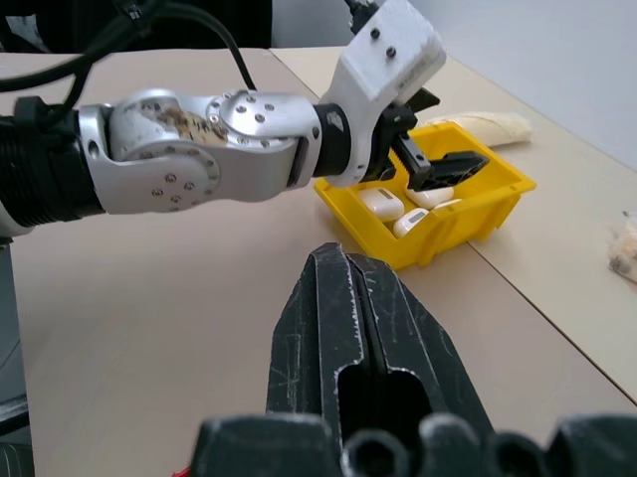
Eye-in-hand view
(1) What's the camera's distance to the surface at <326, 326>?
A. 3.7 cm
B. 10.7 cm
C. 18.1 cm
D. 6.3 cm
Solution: D. 6.3 cm
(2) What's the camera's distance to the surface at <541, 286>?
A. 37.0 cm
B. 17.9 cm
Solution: A. 37.0 cm
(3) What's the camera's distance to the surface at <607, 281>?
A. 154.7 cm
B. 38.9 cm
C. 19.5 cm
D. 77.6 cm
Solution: B. 38.9 cm
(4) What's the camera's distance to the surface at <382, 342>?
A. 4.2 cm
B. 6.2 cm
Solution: B. 6.2 cm
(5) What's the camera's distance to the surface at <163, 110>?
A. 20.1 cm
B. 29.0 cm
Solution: A. 20.1 cm
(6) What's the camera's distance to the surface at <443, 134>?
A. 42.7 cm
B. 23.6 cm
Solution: A. 42.7 cm
